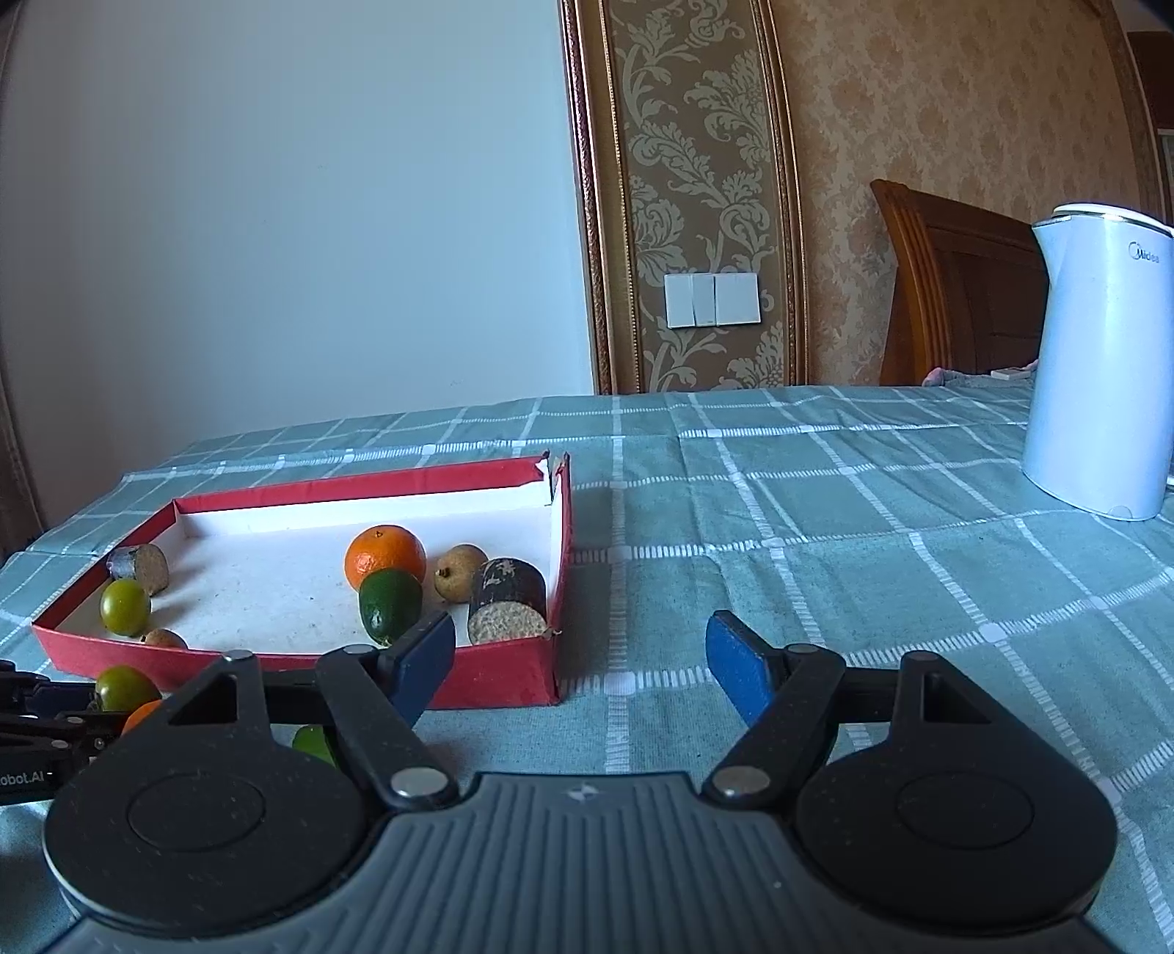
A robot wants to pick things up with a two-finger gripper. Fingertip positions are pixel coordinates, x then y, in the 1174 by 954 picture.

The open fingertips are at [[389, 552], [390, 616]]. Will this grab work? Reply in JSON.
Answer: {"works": false, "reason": "finger_hits_object"}

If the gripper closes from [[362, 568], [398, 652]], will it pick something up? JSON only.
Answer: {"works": true}

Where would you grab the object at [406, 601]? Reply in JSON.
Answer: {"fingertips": [[338, 599], [442, 567]]}

